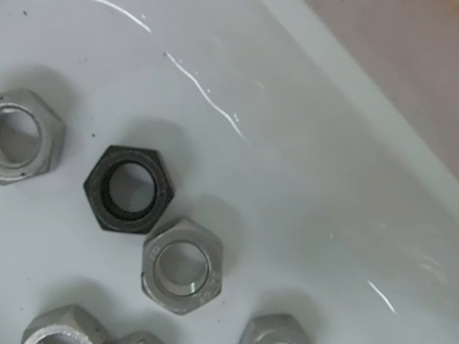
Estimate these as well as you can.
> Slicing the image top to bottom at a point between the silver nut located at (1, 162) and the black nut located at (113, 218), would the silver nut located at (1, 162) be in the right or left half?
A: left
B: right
A
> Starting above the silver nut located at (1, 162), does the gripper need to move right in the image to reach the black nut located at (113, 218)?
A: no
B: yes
B
